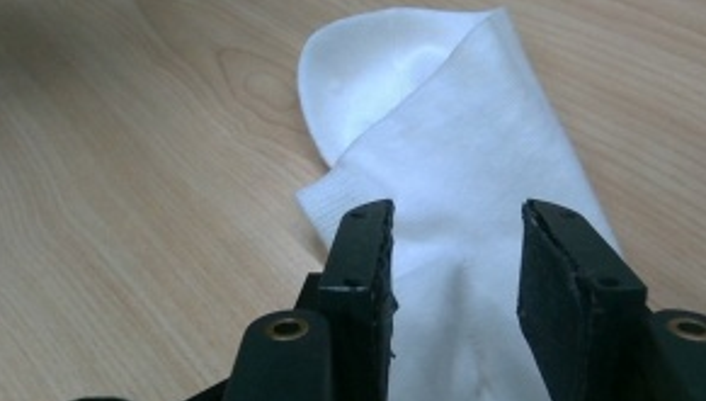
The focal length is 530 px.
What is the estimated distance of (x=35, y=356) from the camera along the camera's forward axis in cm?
15.2

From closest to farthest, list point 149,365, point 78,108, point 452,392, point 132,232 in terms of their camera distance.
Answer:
point 452,392 → point 149,365 → point 132,232 → point 78,108

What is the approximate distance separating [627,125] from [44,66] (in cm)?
21.6

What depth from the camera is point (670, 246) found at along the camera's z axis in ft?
0.451

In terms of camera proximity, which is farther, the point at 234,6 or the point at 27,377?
the point at 234,6

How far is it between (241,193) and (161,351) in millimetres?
52

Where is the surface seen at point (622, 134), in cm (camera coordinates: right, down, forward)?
(8.6, -2.1, 16.0)

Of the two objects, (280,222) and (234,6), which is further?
(234,6)

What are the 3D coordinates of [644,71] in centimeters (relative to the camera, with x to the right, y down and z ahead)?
(10.1, -4.5, 17.2)

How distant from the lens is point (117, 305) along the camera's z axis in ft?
0.513

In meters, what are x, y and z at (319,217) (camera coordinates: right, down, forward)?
(-0.009, 0.005, 0.145)

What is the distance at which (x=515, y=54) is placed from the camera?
155 millimetres

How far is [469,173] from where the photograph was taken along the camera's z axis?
0.462 feet

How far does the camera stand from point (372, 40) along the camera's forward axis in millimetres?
177

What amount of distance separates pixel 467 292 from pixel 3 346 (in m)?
0.127

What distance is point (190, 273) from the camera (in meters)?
0.158

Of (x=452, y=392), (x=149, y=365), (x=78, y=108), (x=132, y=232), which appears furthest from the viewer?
(x=78, y=108)

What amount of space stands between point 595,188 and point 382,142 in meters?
0.066

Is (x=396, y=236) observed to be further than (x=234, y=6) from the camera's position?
No

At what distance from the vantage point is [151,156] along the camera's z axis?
185 mm

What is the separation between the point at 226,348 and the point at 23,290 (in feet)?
0.219

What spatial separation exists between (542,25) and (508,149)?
0.078 m

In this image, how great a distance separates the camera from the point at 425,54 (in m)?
0.180
